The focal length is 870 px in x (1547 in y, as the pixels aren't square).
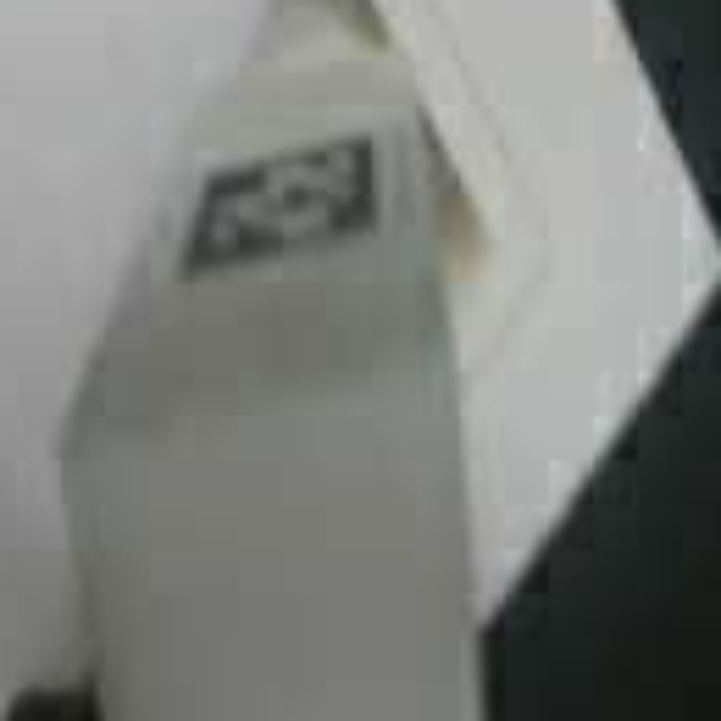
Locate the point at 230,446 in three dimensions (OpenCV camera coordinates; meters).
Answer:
(-0.009, 0.003, 0.065)

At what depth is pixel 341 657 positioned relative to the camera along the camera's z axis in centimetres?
7.6

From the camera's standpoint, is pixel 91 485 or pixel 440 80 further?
pixel 440 80

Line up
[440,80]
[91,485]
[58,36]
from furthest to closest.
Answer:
[58,36], [440,80], [91,485]

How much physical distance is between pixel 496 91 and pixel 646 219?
0.03 m

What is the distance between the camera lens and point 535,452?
0.469 feet

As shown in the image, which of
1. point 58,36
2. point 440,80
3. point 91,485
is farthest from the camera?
point 58,36

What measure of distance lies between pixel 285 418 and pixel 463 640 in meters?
0.03

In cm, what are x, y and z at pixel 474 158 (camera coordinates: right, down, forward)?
(1.7, -1.7, 13.3)

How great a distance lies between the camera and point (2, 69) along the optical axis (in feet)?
0.51

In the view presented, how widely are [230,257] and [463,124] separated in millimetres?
61

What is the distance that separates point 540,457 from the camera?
0.14 metres

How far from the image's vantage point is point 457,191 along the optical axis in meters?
0.14

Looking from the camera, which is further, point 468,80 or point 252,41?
point 252,41

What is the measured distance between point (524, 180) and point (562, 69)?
1.1 centimetres

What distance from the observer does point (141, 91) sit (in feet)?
0.51

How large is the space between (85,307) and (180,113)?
2.7cm

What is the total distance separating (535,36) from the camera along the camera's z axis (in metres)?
0.13

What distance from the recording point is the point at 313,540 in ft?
0.22

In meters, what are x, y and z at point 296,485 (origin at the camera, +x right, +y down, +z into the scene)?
(-0.005, 0.005, 0.066)

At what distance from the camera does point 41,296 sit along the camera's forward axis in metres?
0.16
